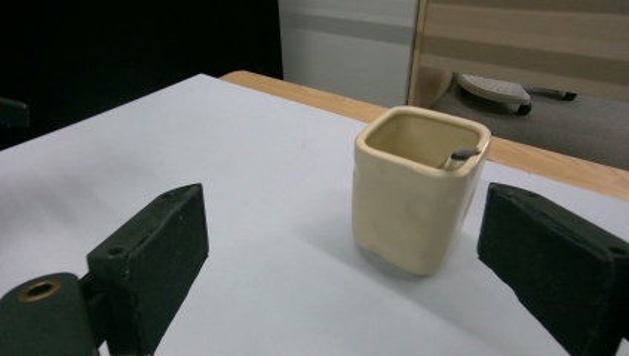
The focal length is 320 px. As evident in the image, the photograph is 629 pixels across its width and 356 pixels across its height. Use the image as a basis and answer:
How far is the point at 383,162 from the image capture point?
0.213 meters

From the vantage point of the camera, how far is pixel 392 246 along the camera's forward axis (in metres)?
0.251

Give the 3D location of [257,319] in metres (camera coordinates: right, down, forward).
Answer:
(-0.042, 0.107, 0.241)

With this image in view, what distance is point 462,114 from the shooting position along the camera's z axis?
5.615ft

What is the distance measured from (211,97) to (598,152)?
1633 mm

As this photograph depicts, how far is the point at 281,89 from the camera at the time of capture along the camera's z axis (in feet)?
2.053

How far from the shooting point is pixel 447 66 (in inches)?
53.76

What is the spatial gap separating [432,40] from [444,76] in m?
0.528

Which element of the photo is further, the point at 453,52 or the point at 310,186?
the point at 453,52

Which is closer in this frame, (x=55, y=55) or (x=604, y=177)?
(x=604, y=177)

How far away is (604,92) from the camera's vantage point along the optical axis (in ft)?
3.660

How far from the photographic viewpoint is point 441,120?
25.3 cm

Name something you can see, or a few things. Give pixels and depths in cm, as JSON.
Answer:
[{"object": "cup", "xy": [414, 190], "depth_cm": 20.9}, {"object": "thin dark-tipped stick", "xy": [465, 156], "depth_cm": 17.8}]

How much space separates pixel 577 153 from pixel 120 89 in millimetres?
1929

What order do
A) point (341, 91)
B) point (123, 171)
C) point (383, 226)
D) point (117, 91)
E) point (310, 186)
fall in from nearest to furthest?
point (383, 226)
point (310, 186)
point (123, 171)
point (117, 91)
point (341, 91)

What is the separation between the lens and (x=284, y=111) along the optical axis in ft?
1.677

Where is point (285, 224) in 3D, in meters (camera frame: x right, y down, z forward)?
(-0.028, 0.046, 0.317)

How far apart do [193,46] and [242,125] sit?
1176 mm
